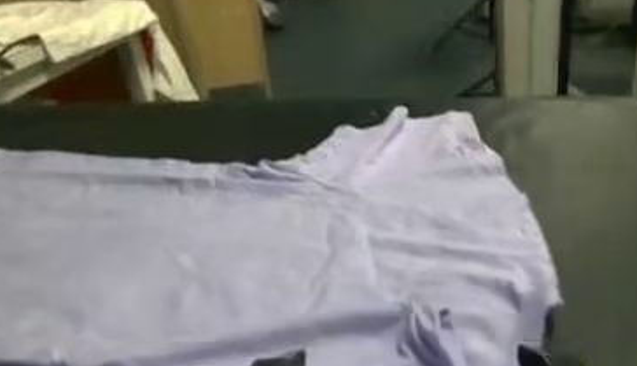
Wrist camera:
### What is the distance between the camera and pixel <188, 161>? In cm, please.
It's roughly 54.4 cm from the lens.

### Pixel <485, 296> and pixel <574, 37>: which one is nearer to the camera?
Looks like pixel <485, 296>.

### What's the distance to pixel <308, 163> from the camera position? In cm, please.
About 49.5 cm from the camera.

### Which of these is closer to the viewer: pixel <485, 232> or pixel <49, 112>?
Pixel <485, 232> is closer to the camera.

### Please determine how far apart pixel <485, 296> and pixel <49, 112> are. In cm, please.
roughly 57.9 cm

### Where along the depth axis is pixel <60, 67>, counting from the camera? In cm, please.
108.9 cm.

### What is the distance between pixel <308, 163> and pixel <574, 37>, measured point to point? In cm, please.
I'd say 316.5 cm.

